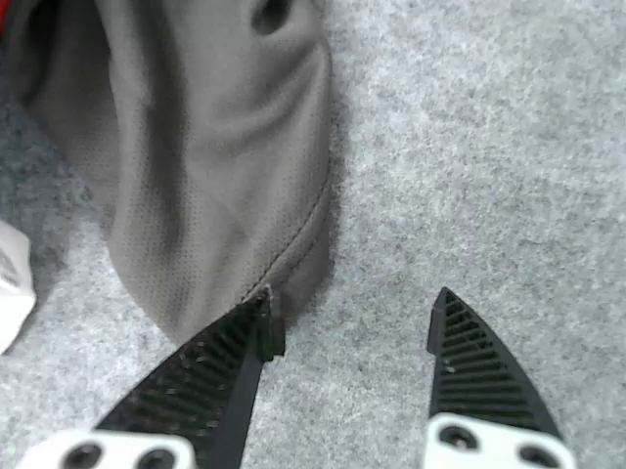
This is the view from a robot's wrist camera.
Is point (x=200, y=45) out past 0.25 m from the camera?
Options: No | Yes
No
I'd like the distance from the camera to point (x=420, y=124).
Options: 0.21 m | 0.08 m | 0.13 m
0.13 m
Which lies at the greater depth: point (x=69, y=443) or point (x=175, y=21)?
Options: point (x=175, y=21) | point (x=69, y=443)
point (x=175, y=21)
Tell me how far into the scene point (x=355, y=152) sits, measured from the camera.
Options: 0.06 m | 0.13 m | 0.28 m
0.13 m
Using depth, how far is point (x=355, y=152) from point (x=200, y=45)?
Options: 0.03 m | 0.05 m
0.05 m
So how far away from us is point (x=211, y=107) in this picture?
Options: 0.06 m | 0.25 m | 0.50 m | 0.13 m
0.13 m
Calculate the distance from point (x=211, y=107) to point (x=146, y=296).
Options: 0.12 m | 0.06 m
0.06 m
